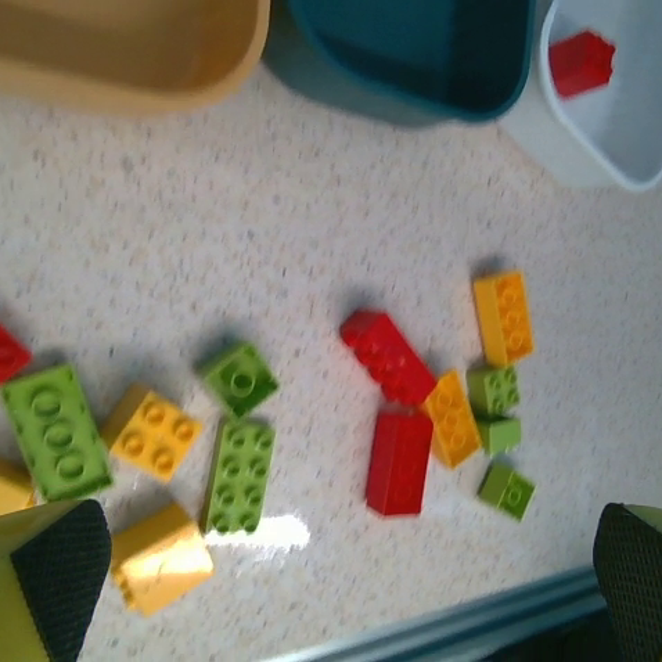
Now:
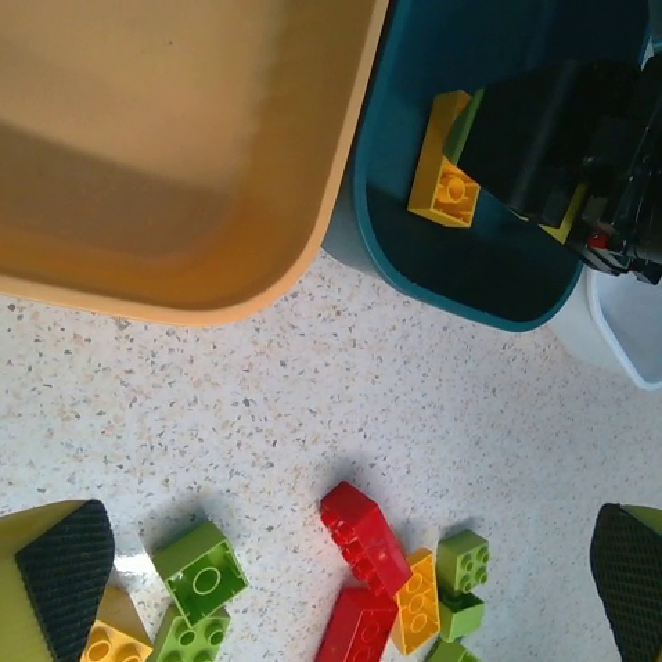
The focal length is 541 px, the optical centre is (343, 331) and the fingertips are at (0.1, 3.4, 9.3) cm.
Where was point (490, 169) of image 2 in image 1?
out of view
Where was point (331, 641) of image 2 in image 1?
[377, 461]
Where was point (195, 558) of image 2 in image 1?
[228, 360]
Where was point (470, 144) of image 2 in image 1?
out of view
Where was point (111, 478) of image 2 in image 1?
[145, 303]
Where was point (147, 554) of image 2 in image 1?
[190, 373]
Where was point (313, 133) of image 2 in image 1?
out of view
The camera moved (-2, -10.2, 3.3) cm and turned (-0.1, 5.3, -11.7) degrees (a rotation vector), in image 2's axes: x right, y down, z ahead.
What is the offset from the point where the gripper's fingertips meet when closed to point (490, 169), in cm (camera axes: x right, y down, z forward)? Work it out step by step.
In image 1: out of view, so can't triangulate
Depth by eye ≈ 22.2 cm
Right of the camera = (x - centre x) · depth / focal length = (490 - 343) · 22.2 / 541 = 6.0 cm
Down from the camera = (y - centre y) · depth / focal length = (169 - 331) · 22.2 / 541 = -6.6 cm
From the fingertips = (right, down, depth) - fingertips = (6.0, -6.6, 22.2) - (0.1, 3.4, 9.3) = (5.9, -10.0, 12.9) cm
Is that point where the fingertips would close? no
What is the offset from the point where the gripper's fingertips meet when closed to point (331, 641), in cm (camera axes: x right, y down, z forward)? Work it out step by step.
In image 1: (377, 461)
Lens distortion: small
Corrected for the turn = (377, 461) rotated by (0.1, -5.3, 11.7) degrees = (300, 459)
Parallax in y = 459 - 641 = -182 px
Pixels from centre = 459 - 331 = 128 px
Depth = (focal length · move down - pixels from centre · move ahead) / parallax = (541 · (-10.2) - 128 · 3.3) / (-182) = (-5518.2 - 422.4) / (-182) = -5940.6 / (-182) = 32.6 cm
Right of the camera ≈ -0.7 cm
Down from the camera ≈ 18.9 cm
From the fingertips = (right, down, depth) - fingertips = (-0.7, 18.9, 32.6) - (0.1, 3.4, 9.3) = (-0.8, 15.5, 23.3) cm
Is that point where the fingertips would close? no
